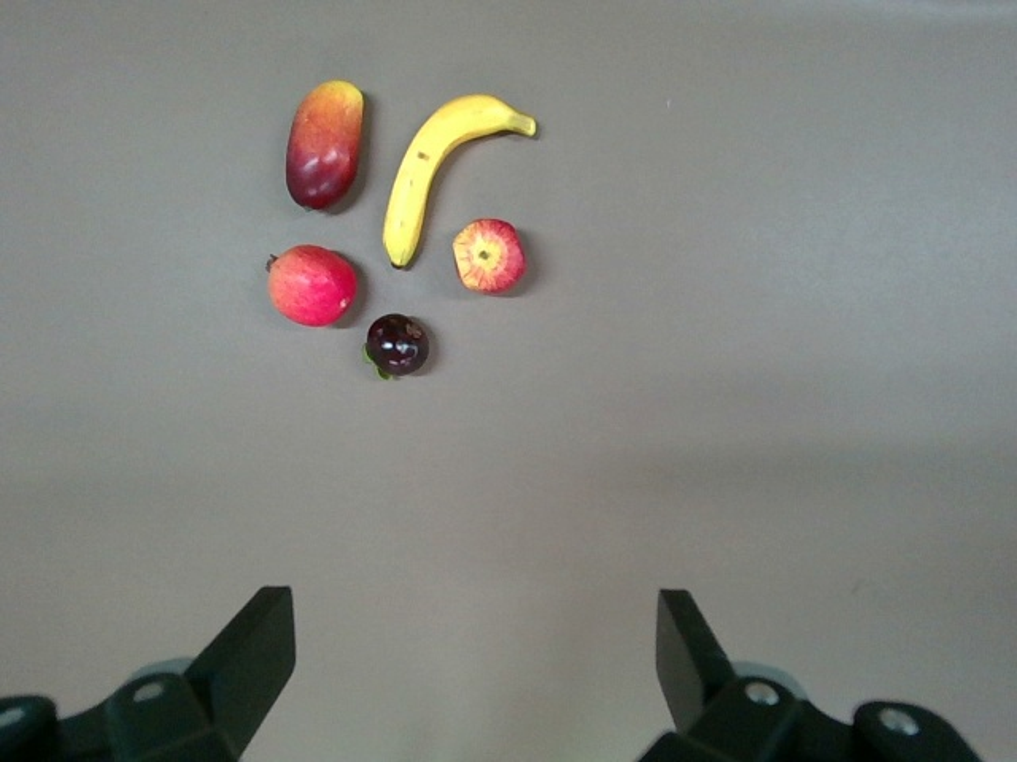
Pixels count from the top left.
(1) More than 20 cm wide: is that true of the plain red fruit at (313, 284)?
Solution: no
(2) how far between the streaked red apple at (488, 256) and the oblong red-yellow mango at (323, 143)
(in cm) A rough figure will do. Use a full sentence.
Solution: The streaked red apple at (488, 256) and the oblong red-yellow mango at (323, 143) are 19 cm apart.
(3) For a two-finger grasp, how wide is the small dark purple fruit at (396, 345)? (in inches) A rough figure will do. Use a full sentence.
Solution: The real-world width of the small dark purple fruit at (396, 345) is close to 2 in.
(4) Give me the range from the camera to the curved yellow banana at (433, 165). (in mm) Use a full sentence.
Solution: The range from the camera to the curved yellow banana at (433, 165) is 577 mm.
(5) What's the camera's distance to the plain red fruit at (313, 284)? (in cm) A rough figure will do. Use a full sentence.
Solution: In camera coordinates, the plain red fruit at (313, 284) has a depth of 57 cm.
